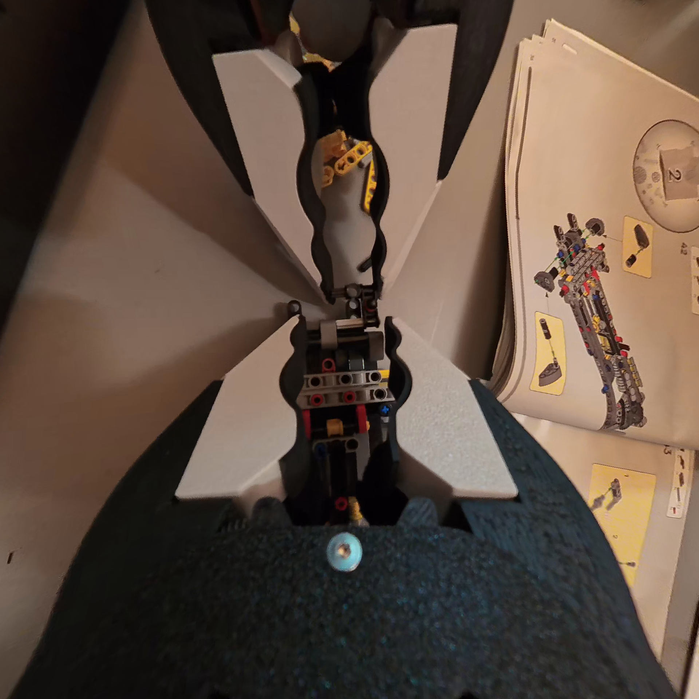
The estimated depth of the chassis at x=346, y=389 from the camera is 15.0 cm.
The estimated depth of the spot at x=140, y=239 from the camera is 15.2 cm.
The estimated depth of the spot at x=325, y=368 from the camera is 15.3 cm.
